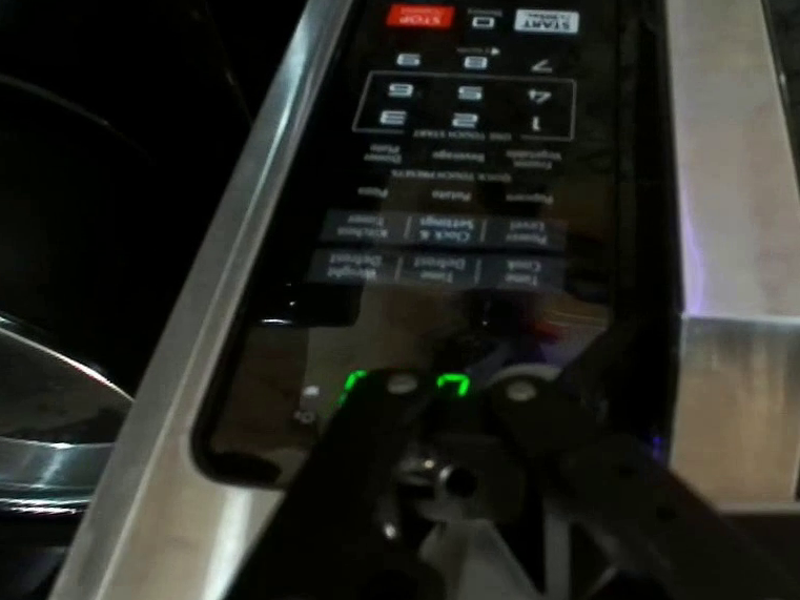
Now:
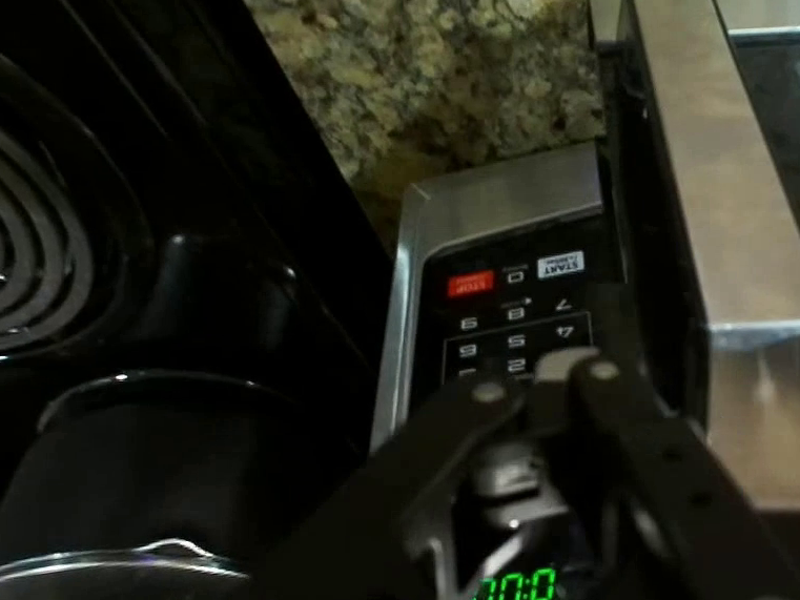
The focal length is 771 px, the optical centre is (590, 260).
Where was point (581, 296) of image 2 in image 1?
[568, 62]
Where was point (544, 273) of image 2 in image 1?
[522, 26]
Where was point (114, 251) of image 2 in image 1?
out of view
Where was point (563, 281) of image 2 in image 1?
[547, 40]
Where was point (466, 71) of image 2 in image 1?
out of view
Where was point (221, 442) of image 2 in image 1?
[37, 177]
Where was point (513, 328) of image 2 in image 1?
[469, 77]
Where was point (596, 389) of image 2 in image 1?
on the gripper
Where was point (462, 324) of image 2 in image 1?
[398, 58]
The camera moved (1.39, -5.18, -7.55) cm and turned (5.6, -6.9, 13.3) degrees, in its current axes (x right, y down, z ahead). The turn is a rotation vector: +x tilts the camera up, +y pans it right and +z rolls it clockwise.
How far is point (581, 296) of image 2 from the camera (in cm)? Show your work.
In image 1: (568, 62)
Lens distortion: small
Without the rotation = (568, 62) rotated by (-5.6, 6.9, -13.3) degrees = (624, 139)
Parallax in y = 139 − 296 = -157 px
Pixels from centre = 139 − 260 = -121 px
Depth = (focal length × move down − pixels from centre × move ahead) / parallax = (771 × (-5.18) − (-121) × (-7.55)) / (-157) = (-3993.78 − 913.55) / (-157) = -4907.33 / (-157) = 31.3 cm
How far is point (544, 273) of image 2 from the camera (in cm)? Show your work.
In image 1: (522, 26)
Lens distortion: small
Without the rotation = (522, 26) rotated by (-5.6, 6.9, -13.3) degrees = (573, 117)
Parallax in y = 117 − 273 = -156 px
Pixels from centre = 117 − 260 = -143 px
Depth = (focal length × move down − pixels from centre × move ahead) / parallax = (771 × (-5.18) − (-143) × (-7.55)) / (-156) = (-3993.78 − 1079.65) / (-156) = -5073.43 / (-156) = 32.5 cm
